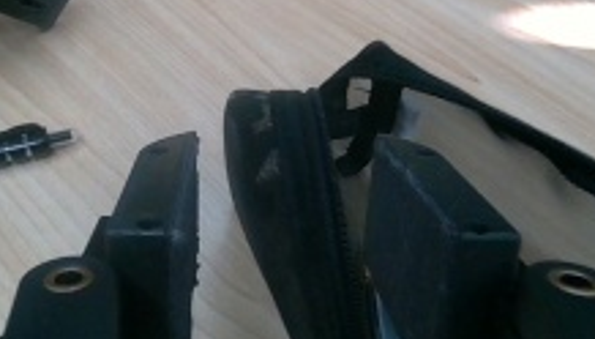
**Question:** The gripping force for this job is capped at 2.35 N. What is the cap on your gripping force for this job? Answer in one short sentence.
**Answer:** Your gripping force is capped at 2.35 N.

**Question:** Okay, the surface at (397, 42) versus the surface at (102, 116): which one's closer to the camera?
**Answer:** the surface at (102, 116)

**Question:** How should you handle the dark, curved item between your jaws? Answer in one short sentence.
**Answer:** Close your jaws gently and evenly on its sides so it isn't crushed or twisted.

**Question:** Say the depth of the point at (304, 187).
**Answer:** 15.0 cm

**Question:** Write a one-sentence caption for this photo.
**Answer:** Two black gripper jaws are open around a dark, curved item on a pale wood-grain surface.

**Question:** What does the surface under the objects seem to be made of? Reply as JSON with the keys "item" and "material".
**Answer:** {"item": "surface", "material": "wood or wood-effect laminate"}

